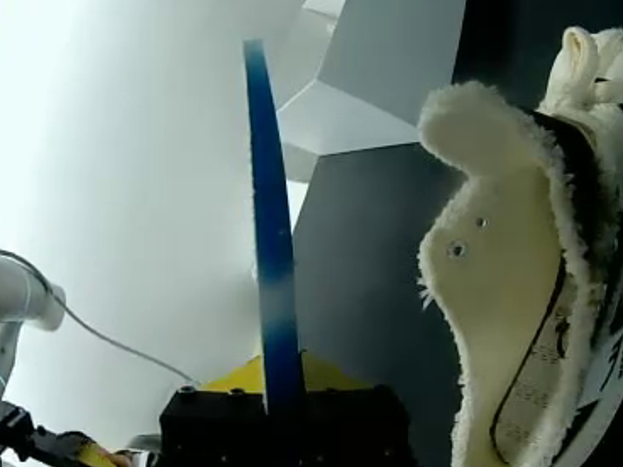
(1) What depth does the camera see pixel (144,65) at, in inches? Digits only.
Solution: 51.1
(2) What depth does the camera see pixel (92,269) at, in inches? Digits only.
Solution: 54.7
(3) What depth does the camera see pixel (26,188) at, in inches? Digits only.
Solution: 48.8
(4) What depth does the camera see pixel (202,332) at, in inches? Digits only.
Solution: 62.5
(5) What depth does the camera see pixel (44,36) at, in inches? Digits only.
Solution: 44.3
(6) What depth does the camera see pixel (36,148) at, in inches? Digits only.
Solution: 48.2
